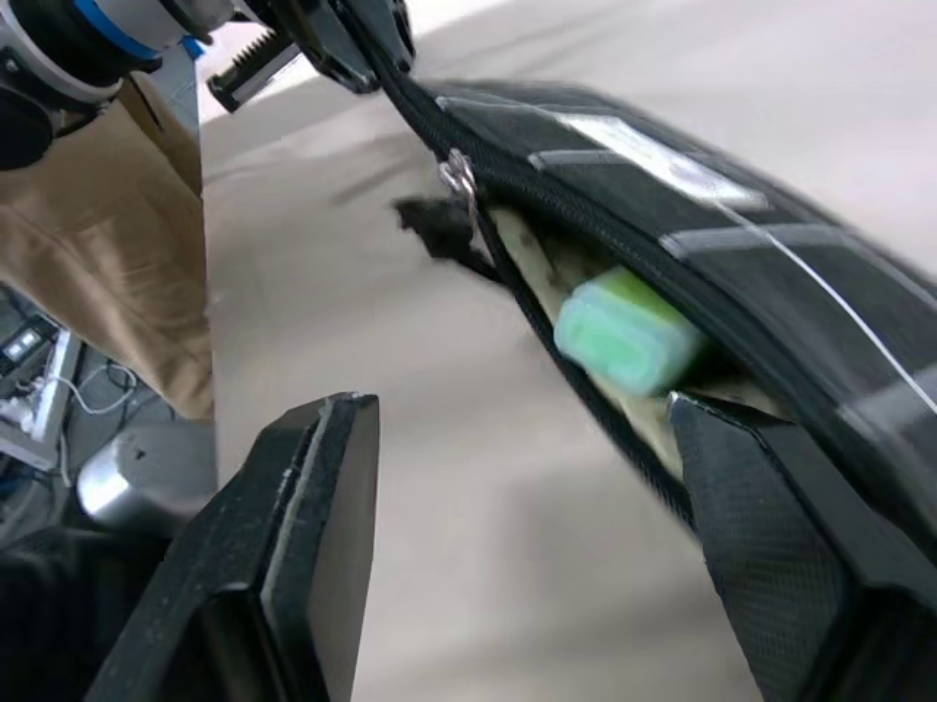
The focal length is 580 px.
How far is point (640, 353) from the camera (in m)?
0.104
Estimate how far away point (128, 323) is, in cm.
76.3
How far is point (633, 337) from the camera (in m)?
0.104
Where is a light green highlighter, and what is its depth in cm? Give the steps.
Pixel: (617, 328)
Edge pixels: (574, 295), (679, 377)
Span in the image = √((679 - 574)² + (377 - 295)²) = 133 px
Physical span ≈ 2.5 cm
Distance from the camera = focal length × physical span / span in the image = 580 × 2.5 / 133 = 10.9 cm
